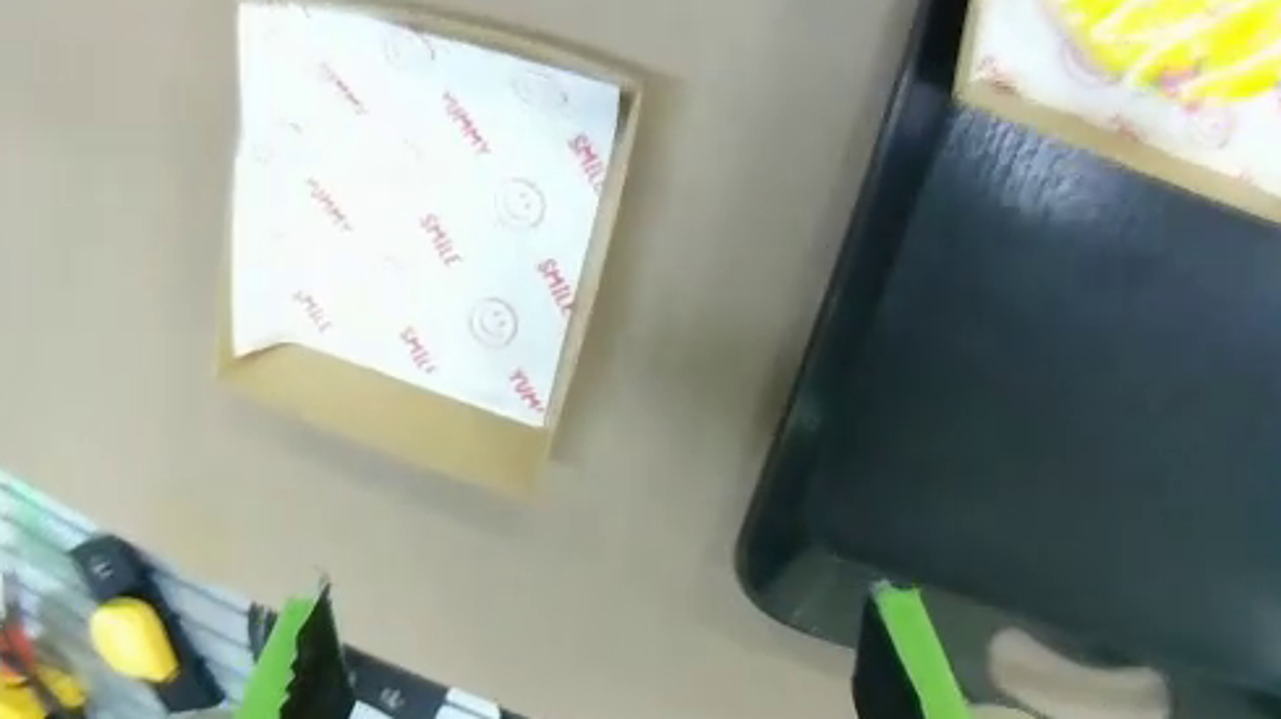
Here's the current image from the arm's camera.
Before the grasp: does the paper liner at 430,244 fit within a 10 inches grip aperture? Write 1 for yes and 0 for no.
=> 1
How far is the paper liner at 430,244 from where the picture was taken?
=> The paper liner at 430,244 lies at roughly 13.0 inches from the camera.
